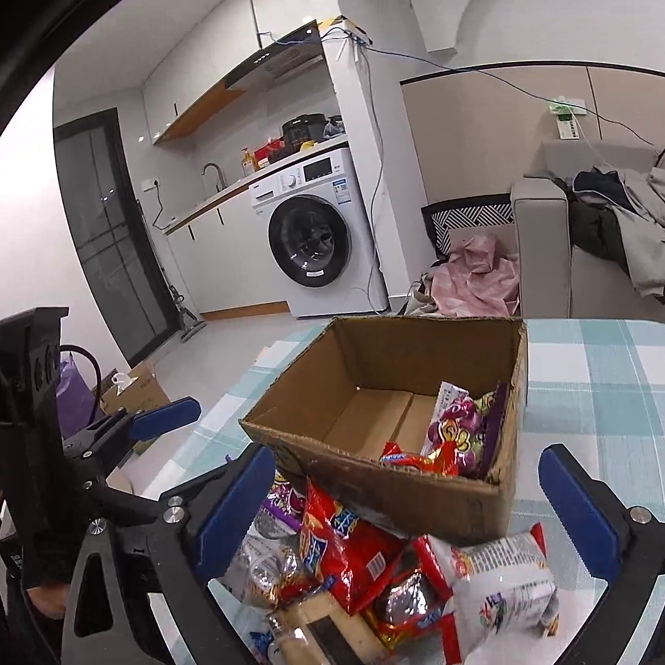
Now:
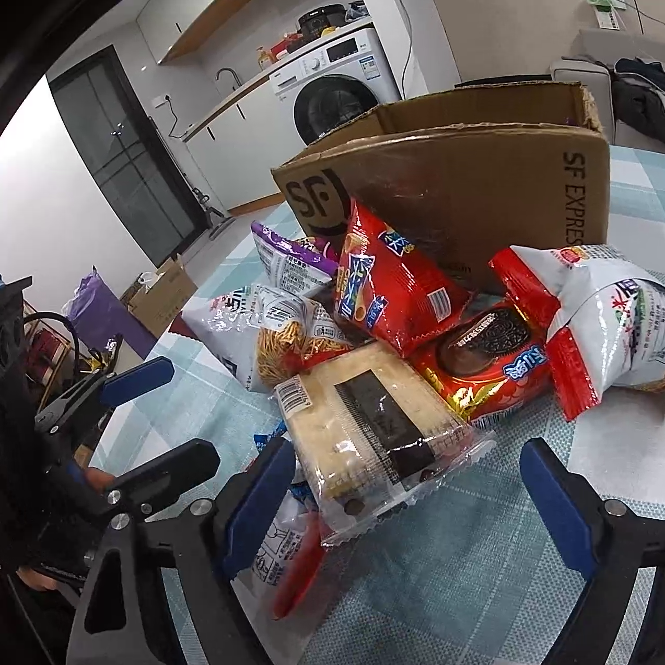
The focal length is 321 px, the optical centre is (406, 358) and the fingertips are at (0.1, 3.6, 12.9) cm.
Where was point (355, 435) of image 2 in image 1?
[322, 658]
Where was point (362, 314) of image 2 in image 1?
[321, 579]
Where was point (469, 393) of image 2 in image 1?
[393, 634]
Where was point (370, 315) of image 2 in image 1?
[326, 584]
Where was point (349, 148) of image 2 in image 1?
[302, 444]
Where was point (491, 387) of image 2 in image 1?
[407, 632]
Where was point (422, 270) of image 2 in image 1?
[363, 541]
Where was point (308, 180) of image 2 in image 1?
[272, 445]
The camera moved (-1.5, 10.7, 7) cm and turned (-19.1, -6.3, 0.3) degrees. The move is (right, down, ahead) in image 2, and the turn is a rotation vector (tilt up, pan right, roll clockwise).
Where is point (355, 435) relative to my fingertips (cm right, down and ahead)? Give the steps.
Match in image 1: (322, 658)
Lens distortion: too large to triangulate
Estimated depth ~ 11.7 cm
Right of the camera = (x - centre x) * depth / focal length = (355 - 406) * 11.7 / 321 = -1.9 cm
Down from the camera = (y - centre y) * depth / focal length = (435 - 358) * 11.7 / 321 = 2.8 cm
From the fingertips = (right, down, depth) - fingertips = (-1.9, 2.8, 11.7) - (0.1, 3.6, 12.9) = (-2.0, -0.8, -1.2) cm
Between the fingers? maybe
